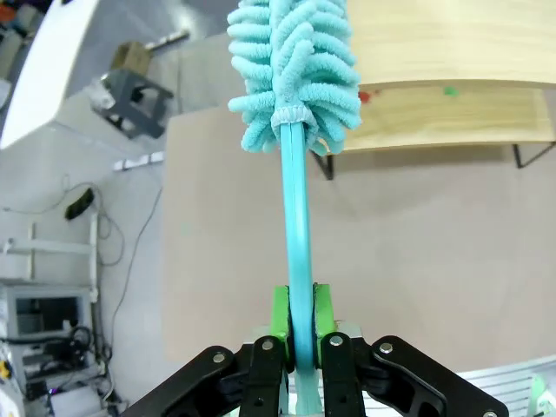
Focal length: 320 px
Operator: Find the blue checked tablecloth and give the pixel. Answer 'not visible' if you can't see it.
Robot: not visible
Operator: Is the teal fluffy duster at pixel column 295, row 69 more distant from the camera than 70 millimetres? Answer 'not visible' if you can't see it.
Robot: Yes
Operator: Which would the camera see as farther away: the spot at column 271, row 342 or the spot at column 258, row 195? Reply in plain English.
Robot: For the spot at column 271, row 342 versus the spot at column 258, row 195, the deeper object is the spot at column 258, row 195.
